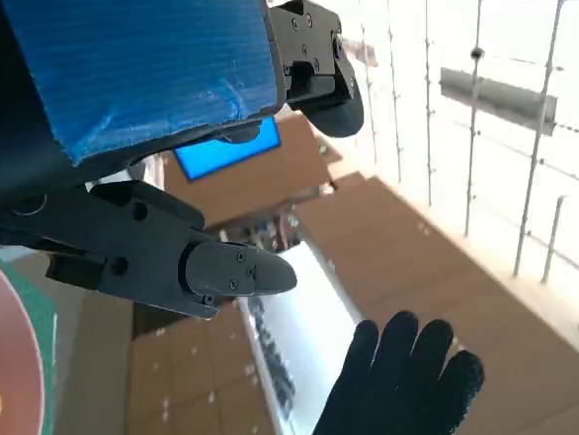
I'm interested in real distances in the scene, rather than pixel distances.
the spot at column 65, row 331 ↔ the spot at column 514, row 44 distance - 11 ft
farther item, the spot at column 514, row 44 vs the spot at column 65, row 331 - the spot at column 514, row 44
depth difference (the spot at column 444, row 218 farther than the spot at column 248, row 370) - 4 ft
range to the spot at column 96, row 398 - 7 ft
camera range to the spot at column 526, row 365 - 6 ft
the spot at column 444, row 218–the spot at column 508, row 339 distance - 5 ft
the spot at column 508, row 339 distance to camera - 7 ft
